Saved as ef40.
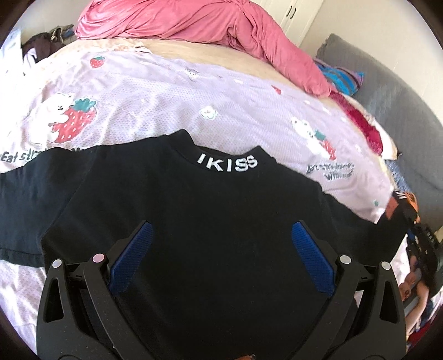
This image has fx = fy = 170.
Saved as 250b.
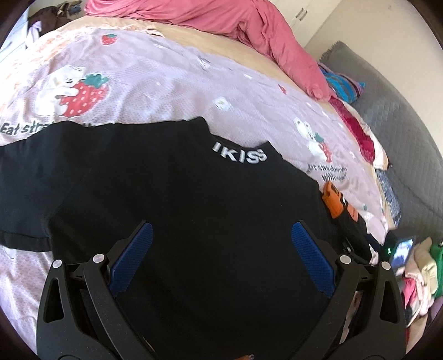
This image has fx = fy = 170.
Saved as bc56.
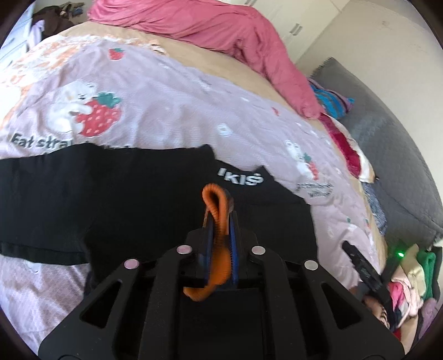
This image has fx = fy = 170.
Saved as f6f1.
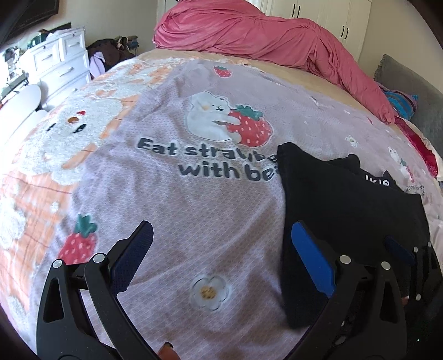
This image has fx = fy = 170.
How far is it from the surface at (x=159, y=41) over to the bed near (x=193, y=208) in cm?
119.3 cm.
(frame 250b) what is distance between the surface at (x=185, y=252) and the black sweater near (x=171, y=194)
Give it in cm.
6.2 cm.
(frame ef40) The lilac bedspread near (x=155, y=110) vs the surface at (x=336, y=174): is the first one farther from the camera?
No.
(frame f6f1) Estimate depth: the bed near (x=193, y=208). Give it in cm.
16.8 cm.
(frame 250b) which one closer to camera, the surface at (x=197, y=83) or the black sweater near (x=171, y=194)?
The black sweater near (x=171, y=194).
